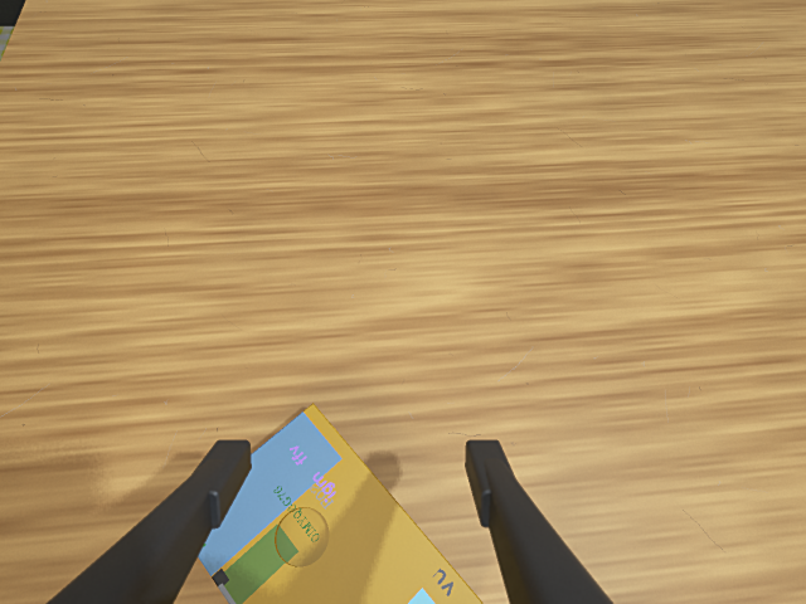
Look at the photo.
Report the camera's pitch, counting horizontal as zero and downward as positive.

63 degrees

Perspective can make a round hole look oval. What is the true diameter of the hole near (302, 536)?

20 millimeters

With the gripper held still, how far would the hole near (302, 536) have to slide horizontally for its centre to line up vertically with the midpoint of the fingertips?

30 millimeters

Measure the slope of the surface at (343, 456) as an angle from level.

0 degrees

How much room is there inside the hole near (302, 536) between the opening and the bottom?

3 millimeters

